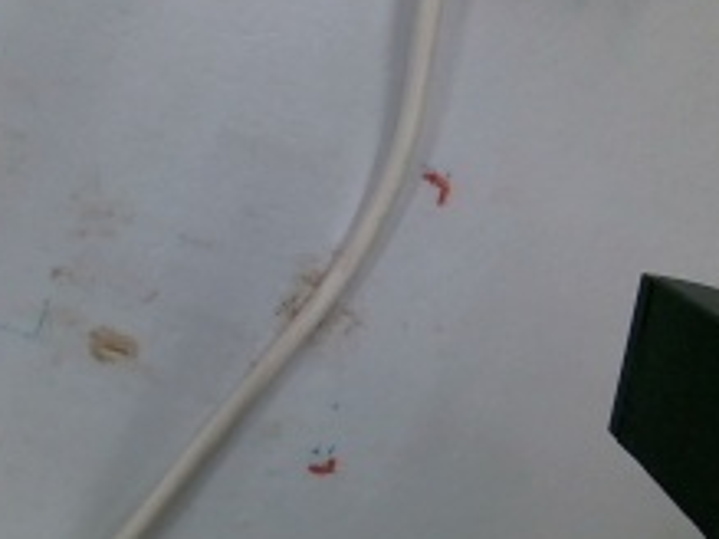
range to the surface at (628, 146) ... 24 centimeters
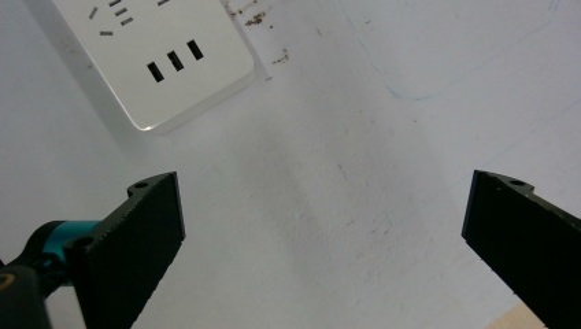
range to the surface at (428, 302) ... 24 centimeters
